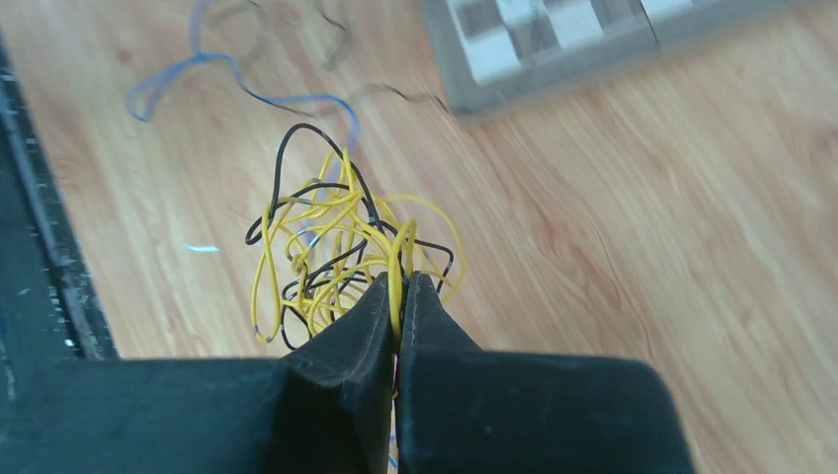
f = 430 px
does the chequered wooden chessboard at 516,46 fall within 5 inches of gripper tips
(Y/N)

N

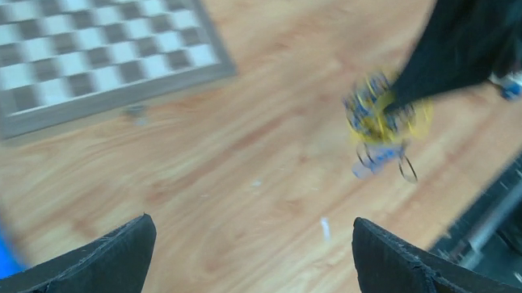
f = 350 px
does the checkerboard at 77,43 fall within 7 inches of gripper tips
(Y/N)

N

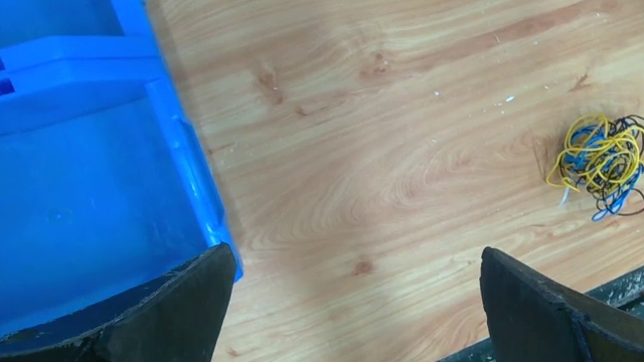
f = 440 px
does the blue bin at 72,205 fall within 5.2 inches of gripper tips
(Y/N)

N

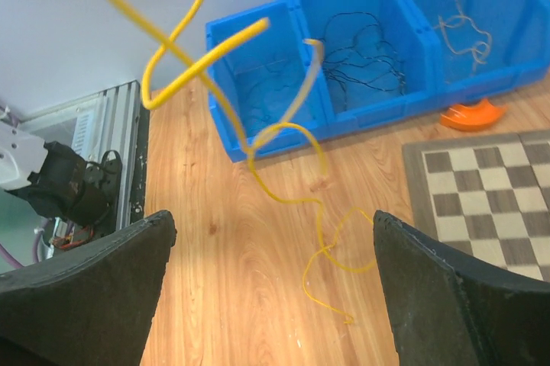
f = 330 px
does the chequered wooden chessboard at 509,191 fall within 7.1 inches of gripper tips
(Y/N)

N

